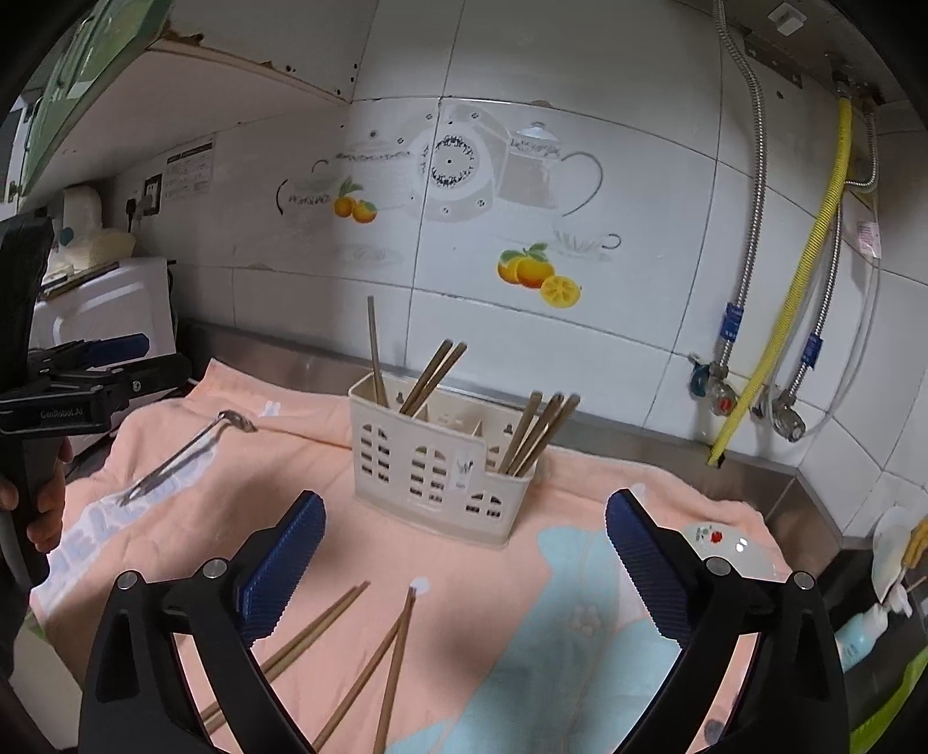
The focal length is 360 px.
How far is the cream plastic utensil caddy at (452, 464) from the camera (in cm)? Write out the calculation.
Actual size ≈ 18.6 cm
Endpoints: (352, 434), (527, 487)
Size in the image = √((527 − 352)² + (487 − 434)²) = 183 px
Distance = focal length × actual size ÷ size in the image = 360 × 18.6 ÷ 183 = 36.6 cm
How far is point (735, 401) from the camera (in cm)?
31.0
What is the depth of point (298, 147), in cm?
36.6
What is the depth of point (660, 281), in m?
0.349
